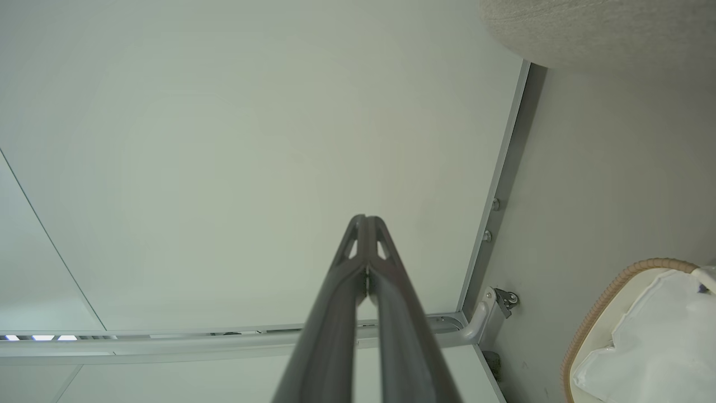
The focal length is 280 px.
the spot at <159, 37> distance from viewpoint: 50.4 cm
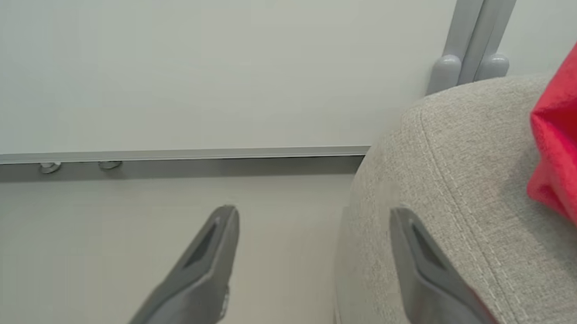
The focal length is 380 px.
the spot at <304, 282> distance from viewpoint: 52.4 cm
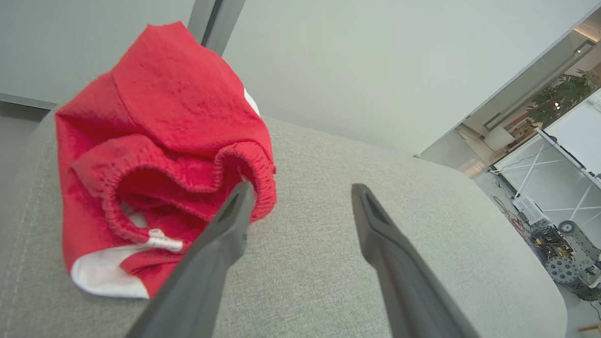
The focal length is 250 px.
the spot at <504, 166> distance from viewpoint: 305.8 cm
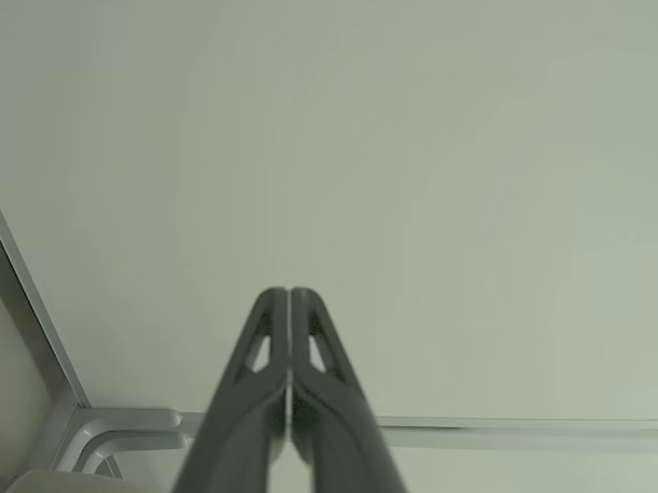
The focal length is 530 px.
the spot at <525, 79> distance from viewpoint: 54.0 cm
